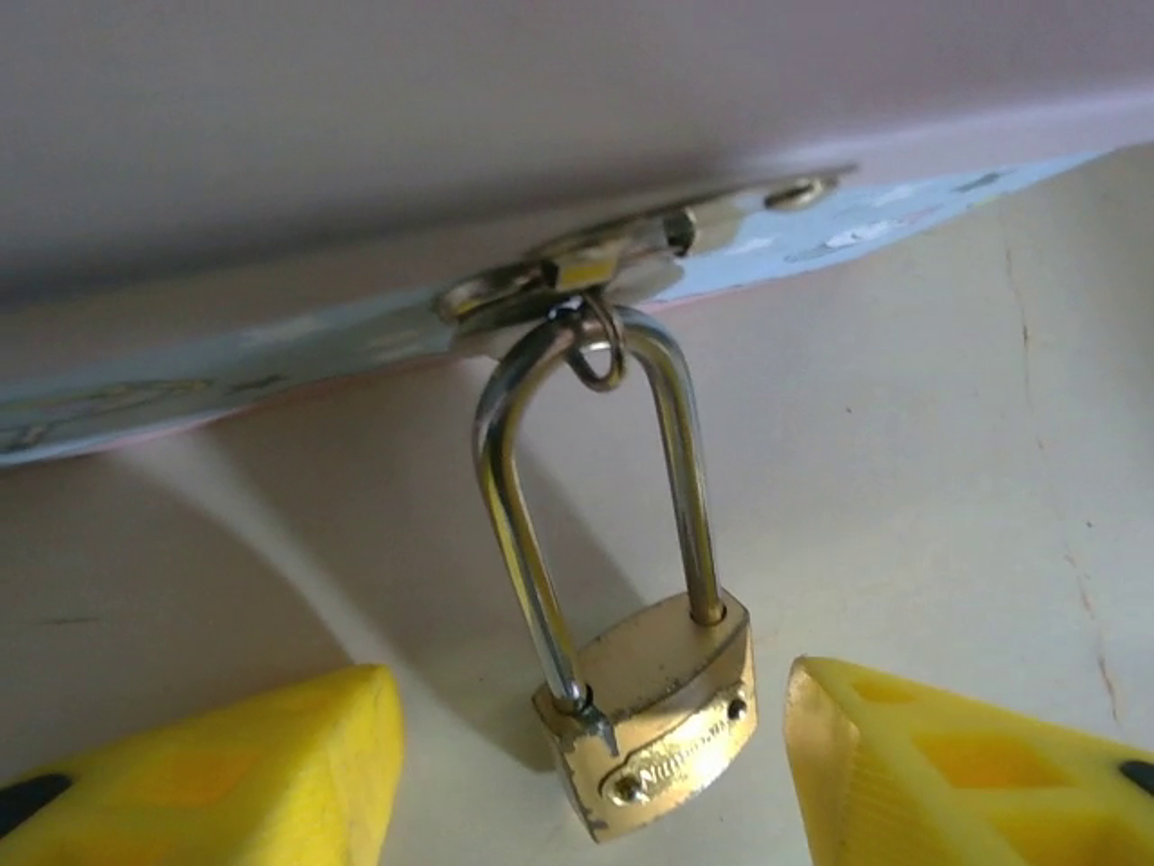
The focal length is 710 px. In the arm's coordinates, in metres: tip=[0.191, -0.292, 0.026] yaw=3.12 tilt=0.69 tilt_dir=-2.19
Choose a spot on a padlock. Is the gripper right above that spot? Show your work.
Padlock: at (646, 711)
Spot straight below the gripper: (589, 696)
Error right in the image ≈ 0.003 m
Error up in the image ≈ 0.001 m
Image right, in the arm's axes = (cos(yaw), sin(yaw)) = (cos(3.12), sin(3.12)) = (-1.000, 0.022)
Image up, in the arm's axes = (-sin(yaw), cos(yaw)) = (-0.022, -1.000)
Move = error right × image right + error up × image up = 0.003 × (-1.000, 0.022) + 0.001 × (-0.022, -1.000) = (-0.003, -0.001) m
New position = tip + move = (0.191, -0.292) + (-0.003, -0.001) = (0.188, -0.293) m
Distance to move = √((-0.003)² + (-0.001)²) = 0.003 m
Lined up (within 0.02 m)? 0.003 < 0.02, so yes
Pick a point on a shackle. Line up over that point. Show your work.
Shackle: at (590, 325)
Spot straight below the gripper: (589, 696)
Error right in the image ≈ -0.015 m
Error up in the image ≈ 0.041 m
Image right, in the arm's axes = (cos(yaw), sin(yaw)) = (cos(3.12), sin(3.12)) = (-1.000, 0.022)
Image up, in the arm's axes = (-sin(yaw), cos(yaw)) = (-0.022, -1.000)
Move = error right × image right + error up × image up = -0.015 × (-1.000, 0.022) + 0.041 × (-0.022, -1.000) = (0.014, -0.041) m
New position = tip + move = (0.191, -0.292) + (0.014, -0.041) = (0.205, -0.333) m
Distance to move = √(0.014² + (-0.041)²) = 0.043 m
Lined up to begin with (within 0.02 m)? 0.043 ≥ 0.02, so no
